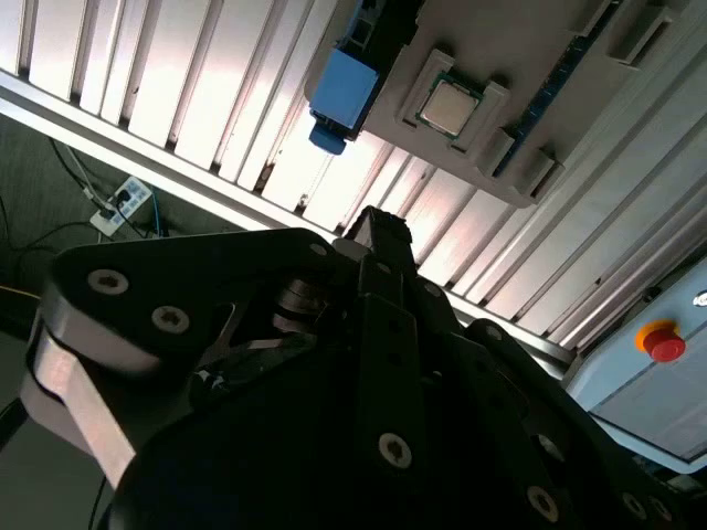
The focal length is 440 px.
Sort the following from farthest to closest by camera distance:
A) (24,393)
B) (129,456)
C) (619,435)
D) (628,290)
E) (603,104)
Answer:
1. (619,435)
2. (628,290)
3. (603,104)
4. (24,393)
5. (129,456)

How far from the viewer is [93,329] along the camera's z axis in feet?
0.220

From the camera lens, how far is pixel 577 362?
0.437 meters

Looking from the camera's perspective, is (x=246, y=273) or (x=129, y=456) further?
(x=246, y=273)

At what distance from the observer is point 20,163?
128.0cm

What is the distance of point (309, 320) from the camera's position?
0.365ft

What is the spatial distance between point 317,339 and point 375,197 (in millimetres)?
284

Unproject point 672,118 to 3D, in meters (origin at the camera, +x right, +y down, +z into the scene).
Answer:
(0.247, -0.111, 0.334)

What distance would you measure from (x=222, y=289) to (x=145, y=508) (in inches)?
1.76

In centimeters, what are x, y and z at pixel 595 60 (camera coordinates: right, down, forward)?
(17.4, -14.4, 30.8)

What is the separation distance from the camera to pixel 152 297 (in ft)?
0.248

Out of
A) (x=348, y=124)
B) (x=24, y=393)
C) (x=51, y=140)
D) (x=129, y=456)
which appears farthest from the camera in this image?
(x=51, y=140)

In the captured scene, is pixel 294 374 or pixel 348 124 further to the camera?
pixel 348 124

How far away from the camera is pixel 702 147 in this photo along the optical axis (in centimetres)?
34.3

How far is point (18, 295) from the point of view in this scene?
1.535 meters

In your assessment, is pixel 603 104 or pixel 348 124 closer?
pixel 348 124

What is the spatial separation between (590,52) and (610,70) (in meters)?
0.021

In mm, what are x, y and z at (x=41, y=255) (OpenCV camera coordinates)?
(-1025, -24, 1433)

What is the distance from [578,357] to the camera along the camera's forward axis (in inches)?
17.32

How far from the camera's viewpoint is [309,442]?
6.7 cm

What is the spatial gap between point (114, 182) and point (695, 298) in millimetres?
1383

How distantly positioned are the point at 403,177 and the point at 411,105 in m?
0.065

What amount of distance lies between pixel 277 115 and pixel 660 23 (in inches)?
10.56
